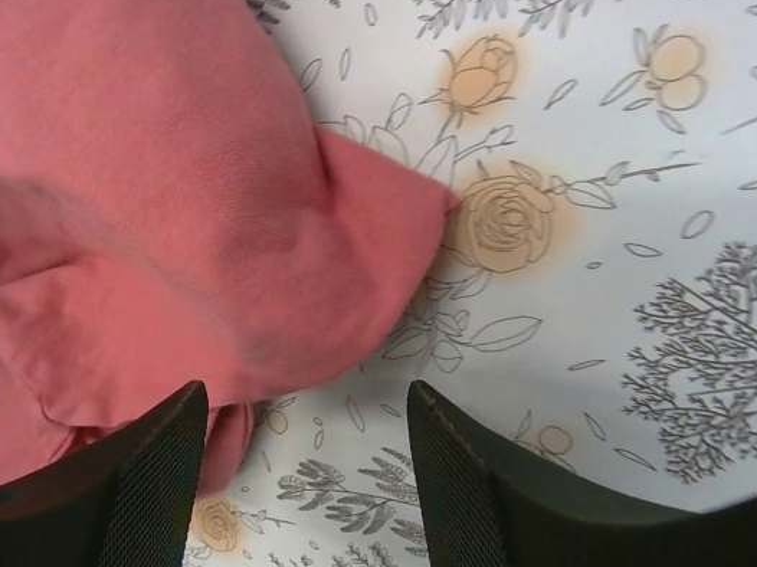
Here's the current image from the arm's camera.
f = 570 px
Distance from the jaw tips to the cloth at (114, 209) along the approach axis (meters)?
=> about 0.030 m
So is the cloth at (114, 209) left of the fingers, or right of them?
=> left
